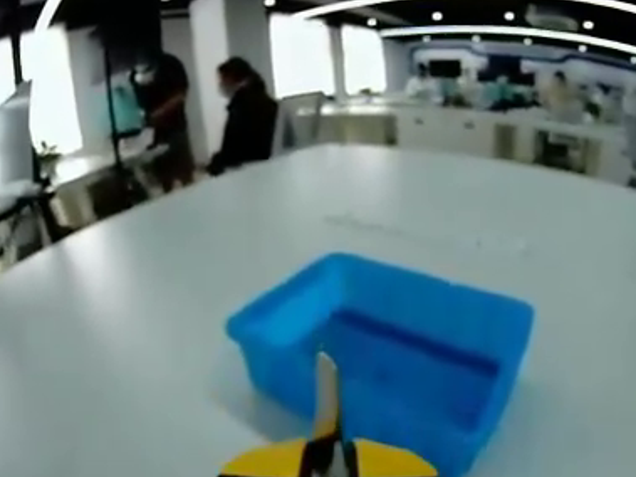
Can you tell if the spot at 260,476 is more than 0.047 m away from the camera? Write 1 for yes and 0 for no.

1

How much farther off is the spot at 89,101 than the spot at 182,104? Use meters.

0.98 m

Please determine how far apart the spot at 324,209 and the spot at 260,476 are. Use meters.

0.52 m

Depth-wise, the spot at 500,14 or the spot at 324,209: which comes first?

The spot at 324,209

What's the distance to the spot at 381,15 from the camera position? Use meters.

4.71 m

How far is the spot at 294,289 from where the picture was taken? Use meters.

0.27 m

